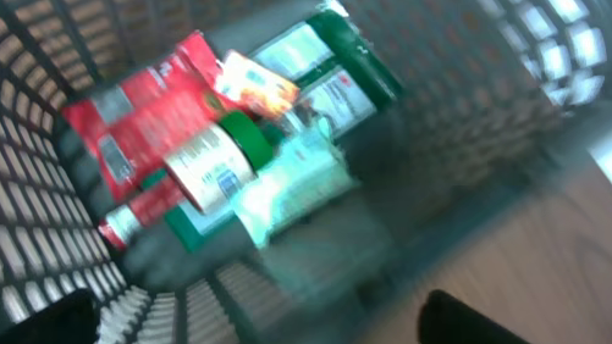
Query: How far away along the pointing direction is the barcode at 119,165 from the gripper fingertips?
1. 2.3 inches
2. 4.9 inches
3. 10.5 inches
Result: 3
Query: Work out how far the gripper fingertips are from the container at 4,32.
1. 11.6 inches
2. 8.2 inches
3. 5.8 inches
4. 16.4 inches
Result: 1
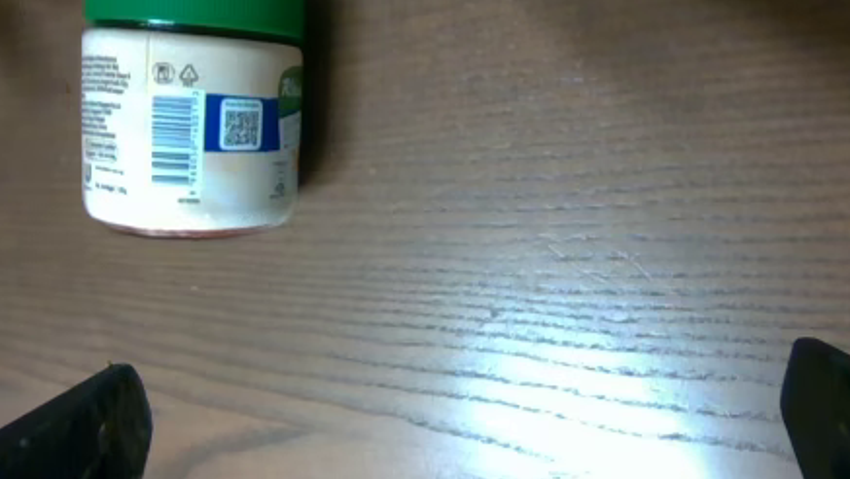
Query: How far away along the pointing direction is the barcode at 176,110 from the gripper fingertips?
1. 5.9 inches
2. 3.8 inches
Result: 2
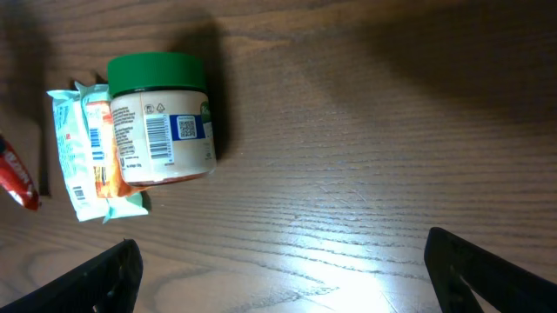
Query: How far away along the pointing direction is the red snack packet at 16,182 from the gripper fingertips?
1. 4.8 inches
2. 6.9 inches
Result: 2
